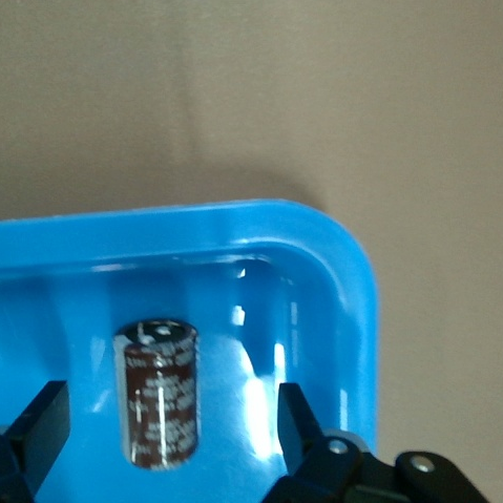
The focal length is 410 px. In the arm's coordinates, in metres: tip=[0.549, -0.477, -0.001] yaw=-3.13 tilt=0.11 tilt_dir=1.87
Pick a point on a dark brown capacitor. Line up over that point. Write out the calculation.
Dark brown capacitor: at (161, 393)
Where the gripper would land: (173, 409)
Error right in the picture ~ -0.003 m
Error up in the picture ~ 0.022 m
Picture right, in the arm's axes = (cos(yaw), sin(yaw)) = (cos(-3.13), sin(-3.13)) = (-1.000, -0.012)
Picture up, in the arm's axes = (-sin(yaw), cos(yaw)) = (0.012, -1.000)
Move = error right * picture right + error up * picture up = -0.003 * (-1.000, -0.012) + 0.022 * (0.012, -1.000) = (0.003, -0.022) m
New position = tip + move = (0.549, -0.477) + (0.003, -0.022) = (0.552, -0.499) m
Length of the move = sqrt(0.003**2 + (-0.022)**2) = 0.022 m
Lined up before the move (within 0.02 m)? 0.022 >= 0.02, so no
